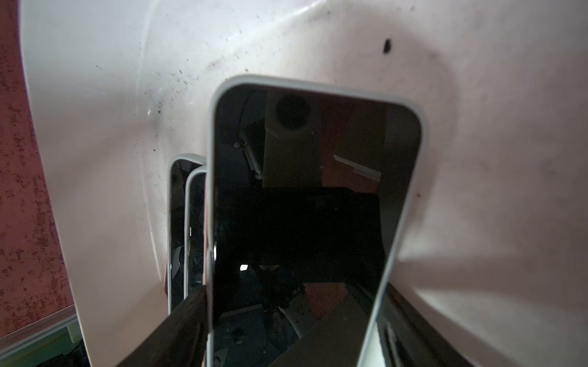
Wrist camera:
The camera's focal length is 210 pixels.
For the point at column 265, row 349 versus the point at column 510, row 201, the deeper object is the point at column 265, row 349.
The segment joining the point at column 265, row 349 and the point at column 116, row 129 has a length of 22.7 centimetres.
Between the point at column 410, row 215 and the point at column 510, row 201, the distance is 3.0 centimetres.
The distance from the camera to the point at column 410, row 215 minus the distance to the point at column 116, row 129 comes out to -11.7 centimetres.
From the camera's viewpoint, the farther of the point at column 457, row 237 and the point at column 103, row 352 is the point at column 103, row 352.
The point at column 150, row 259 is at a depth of 24.5 centimetres.
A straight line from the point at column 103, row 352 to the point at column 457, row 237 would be 30.4 centimetres long.
